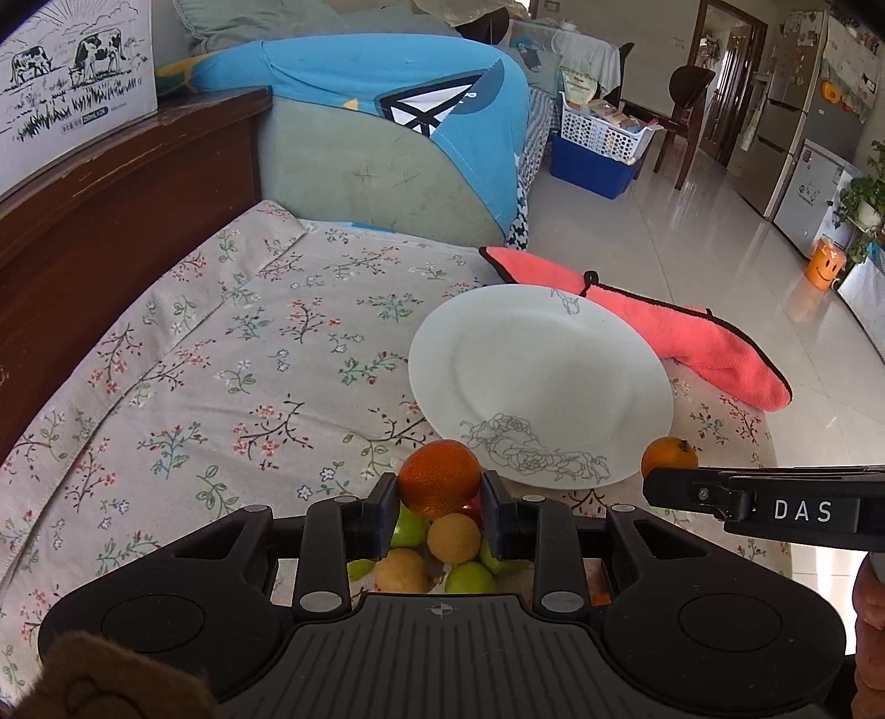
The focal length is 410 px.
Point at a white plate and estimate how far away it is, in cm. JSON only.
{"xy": [545, 383], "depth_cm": 30.4}
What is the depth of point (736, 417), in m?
0.313
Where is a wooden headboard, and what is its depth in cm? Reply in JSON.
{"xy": [198, 153], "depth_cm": 31.0}
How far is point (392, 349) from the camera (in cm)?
32.2
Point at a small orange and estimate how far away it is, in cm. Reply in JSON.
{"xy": [437, 480], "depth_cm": 14.0}
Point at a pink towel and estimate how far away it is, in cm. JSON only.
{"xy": [692, 338], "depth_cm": 32.1}
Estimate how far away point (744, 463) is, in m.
0.276
